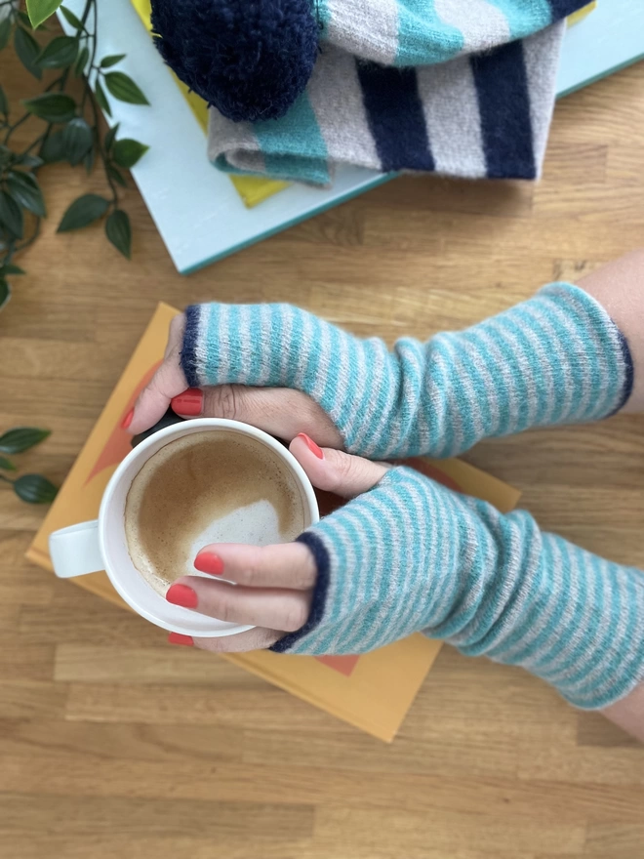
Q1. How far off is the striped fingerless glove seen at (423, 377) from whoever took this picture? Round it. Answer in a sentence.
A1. The depth of the striped fingerless glove seen at (423, 377) is 43 cm.

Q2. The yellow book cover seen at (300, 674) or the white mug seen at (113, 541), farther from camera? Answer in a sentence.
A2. Of the yellow book cover seen at (300, 674) and the white mug seen at (113, 541), the one farther from the camera is the yellow book cover.

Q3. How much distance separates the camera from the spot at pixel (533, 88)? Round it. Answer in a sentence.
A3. In this image, the depth of the spot at pixel (533, 88) is roughly 45 cm.

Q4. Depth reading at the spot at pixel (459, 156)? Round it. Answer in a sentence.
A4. As far as I can tell, the spot at pixel (459, 156) is 46 cm from the camera.

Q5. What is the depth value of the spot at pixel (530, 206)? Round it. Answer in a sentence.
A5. The spot at pixel (530, 206) appears at a camera distance of 48 cm.

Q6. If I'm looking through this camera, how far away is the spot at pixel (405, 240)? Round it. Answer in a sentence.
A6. The distance from the camera to the spot at pixel (405, 240) is 48 cm.

